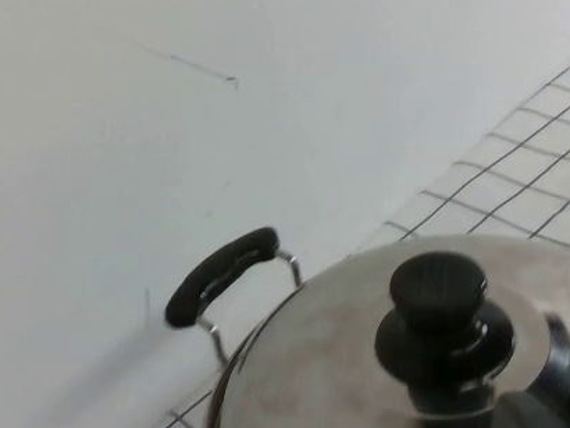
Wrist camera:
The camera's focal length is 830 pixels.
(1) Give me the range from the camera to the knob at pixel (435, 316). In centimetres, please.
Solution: It's 33.0 centimetres away.
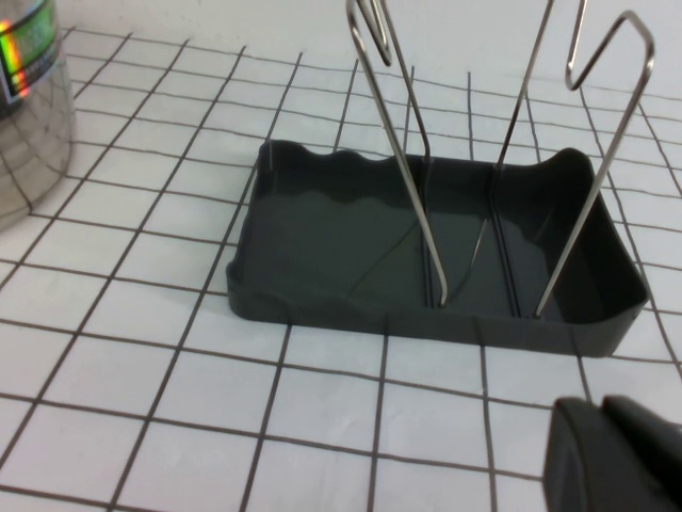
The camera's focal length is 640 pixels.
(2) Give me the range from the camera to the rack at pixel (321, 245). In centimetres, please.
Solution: It's 37.9 centimetres away.
